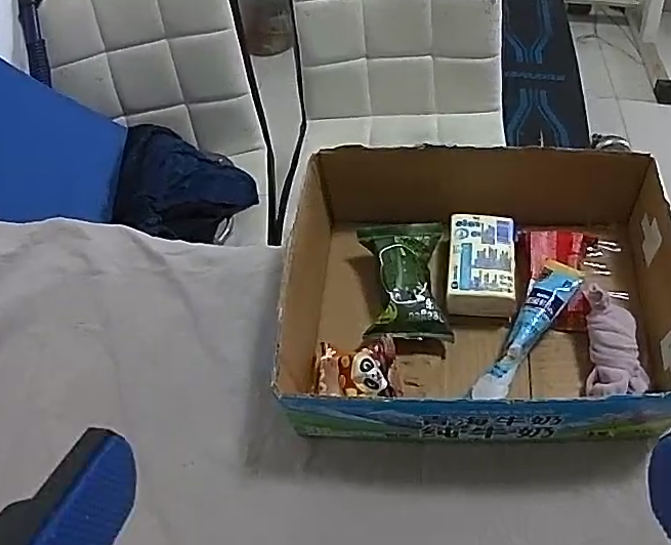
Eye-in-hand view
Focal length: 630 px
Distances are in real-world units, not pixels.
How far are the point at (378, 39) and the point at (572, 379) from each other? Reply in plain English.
The distance separating the point at (378, 39) and the point at (572, 379) is roughly 802 millimetres.
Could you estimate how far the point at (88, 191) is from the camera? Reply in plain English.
Along the camera's viewing axis, the point at (88, 191) is 999 millimetres out.
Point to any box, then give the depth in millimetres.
(487, 421), 461 millimetres
